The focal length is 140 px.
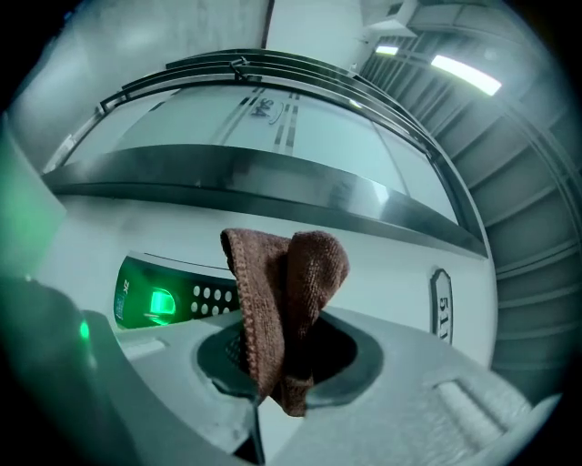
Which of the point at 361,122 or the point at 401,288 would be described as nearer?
the point at 401,288

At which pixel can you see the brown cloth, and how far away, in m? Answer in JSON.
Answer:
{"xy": [285, 292], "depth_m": 0.076}

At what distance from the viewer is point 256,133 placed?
325 mm

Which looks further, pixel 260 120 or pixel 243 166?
pixel 260 120

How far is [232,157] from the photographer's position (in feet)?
0.509

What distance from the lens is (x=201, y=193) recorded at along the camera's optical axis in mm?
135

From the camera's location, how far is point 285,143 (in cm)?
32.8

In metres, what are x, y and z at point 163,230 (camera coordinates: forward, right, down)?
(0.136, -0.161, -0.001)

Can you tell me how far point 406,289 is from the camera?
0.179m

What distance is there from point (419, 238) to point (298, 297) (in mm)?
261

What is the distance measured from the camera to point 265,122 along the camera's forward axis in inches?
14.10

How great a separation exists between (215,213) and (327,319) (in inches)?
6.46

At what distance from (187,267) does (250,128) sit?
39.4 cm

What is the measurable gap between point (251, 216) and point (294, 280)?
11.4 centimetres

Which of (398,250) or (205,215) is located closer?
(205,215)

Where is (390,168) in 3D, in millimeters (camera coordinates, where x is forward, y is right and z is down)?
(416, 365, -230)

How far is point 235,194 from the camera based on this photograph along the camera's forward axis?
0.137 m

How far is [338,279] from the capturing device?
0.077 metres
